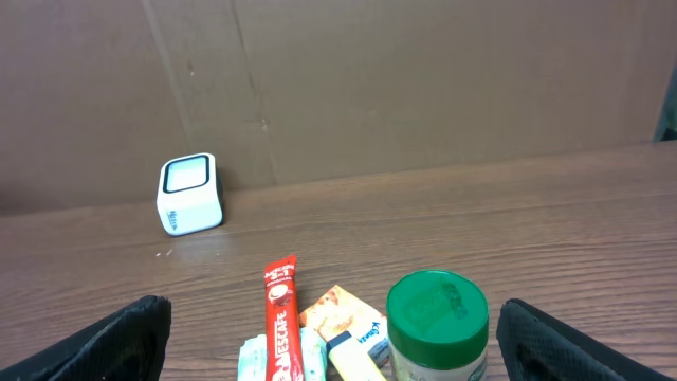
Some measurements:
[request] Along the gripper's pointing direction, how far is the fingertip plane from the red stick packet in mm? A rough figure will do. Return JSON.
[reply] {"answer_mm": 127}
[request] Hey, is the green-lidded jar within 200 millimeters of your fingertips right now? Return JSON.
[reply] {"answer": true}
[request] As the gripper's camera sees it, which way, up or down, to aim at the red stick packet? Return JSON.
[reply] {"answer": "down"}
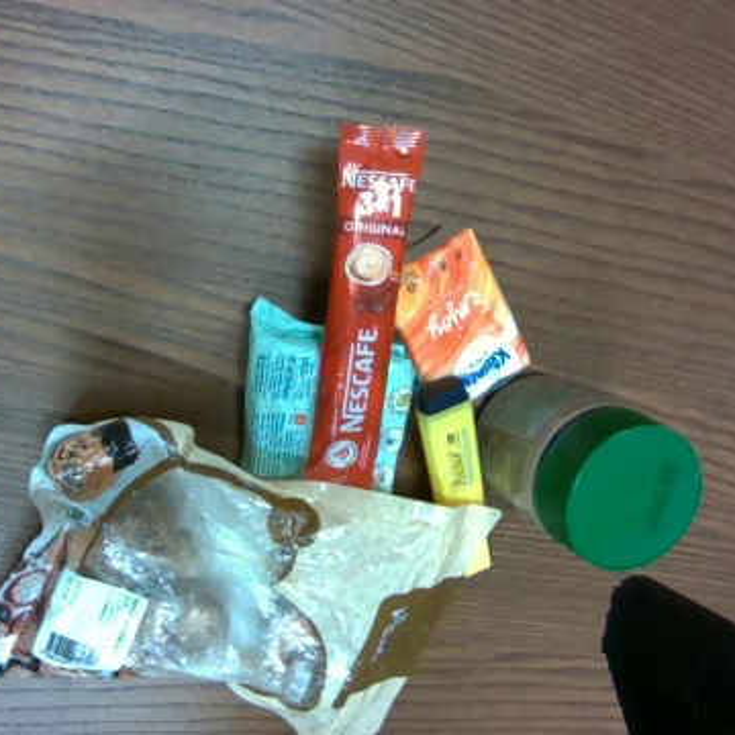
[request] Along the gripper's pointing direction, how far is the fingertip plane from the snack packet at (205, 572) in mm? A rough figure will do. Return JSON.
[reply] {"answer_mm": 158}
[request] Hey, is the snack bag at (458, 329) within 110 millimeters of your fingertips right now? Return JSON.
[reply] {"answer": false}
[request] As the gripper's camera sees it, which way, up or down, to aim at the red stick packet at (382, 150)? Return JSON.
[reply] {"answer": "up"}
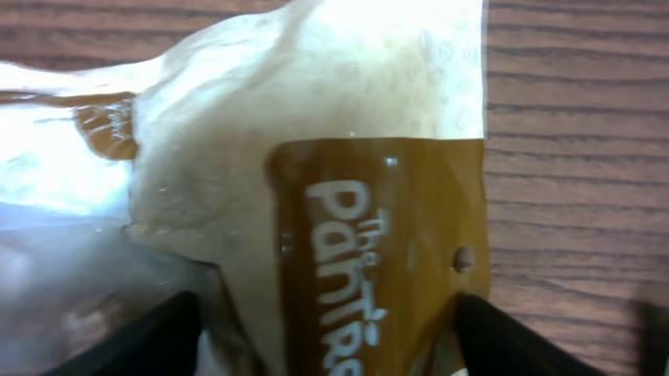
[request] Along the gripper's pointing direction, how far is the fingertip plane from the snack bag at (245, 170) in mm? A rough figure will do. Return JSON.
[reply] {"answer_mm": 9}
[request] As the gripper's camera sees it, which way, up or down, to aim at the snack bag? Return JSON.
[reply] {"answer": "up"}
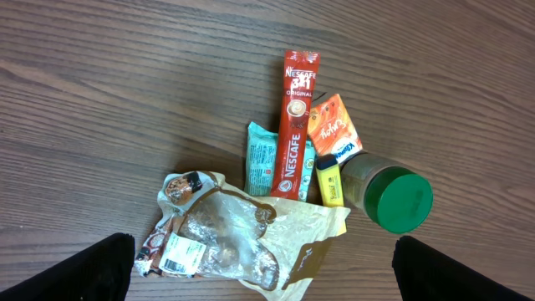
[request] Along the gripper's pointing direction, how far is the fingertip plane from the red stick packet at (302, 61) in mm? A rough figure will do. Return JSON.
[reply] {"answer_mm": 191}
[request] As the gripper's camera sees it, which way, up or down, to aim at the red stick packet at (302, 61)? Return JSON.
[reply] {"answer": "up"}
